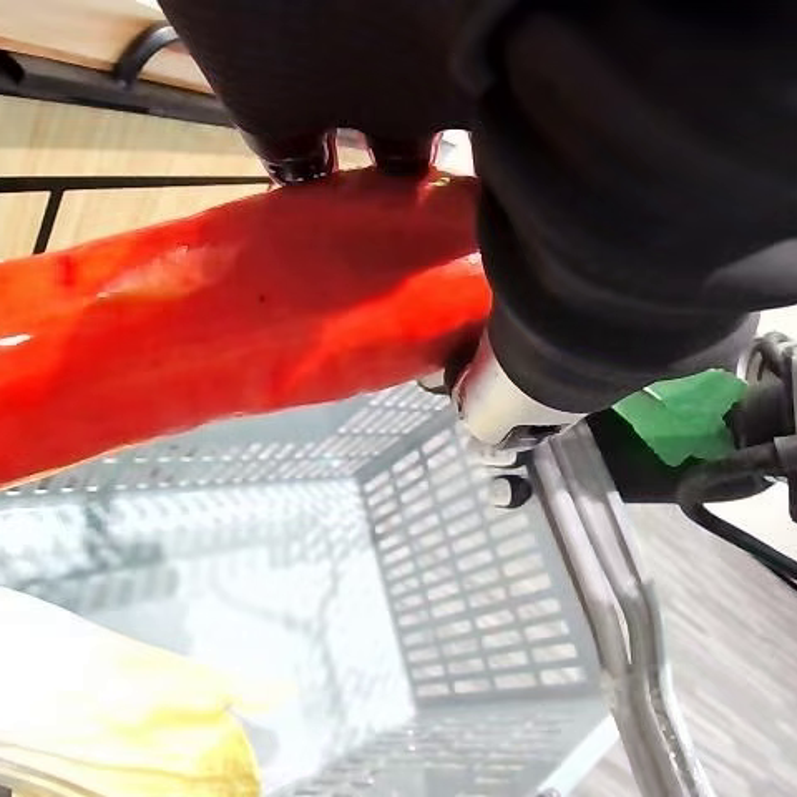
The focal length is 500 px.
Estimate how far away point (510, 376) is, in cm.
9.2
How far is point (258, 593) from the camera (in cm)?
36.0
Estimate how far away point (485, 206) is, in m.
0.072
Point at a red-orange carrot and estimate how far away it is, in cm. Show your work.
Location: (173, 331)
Edges: (168, 222), (216, 417)
Apparent span = sqrt((216 - 168)^2 + (417 - 222)^2) = 201 px
True span ≈ 4.2 cm
Depth = focal length * true span / apparent span = 500 * 4.2 / 201 = 10.4 cm
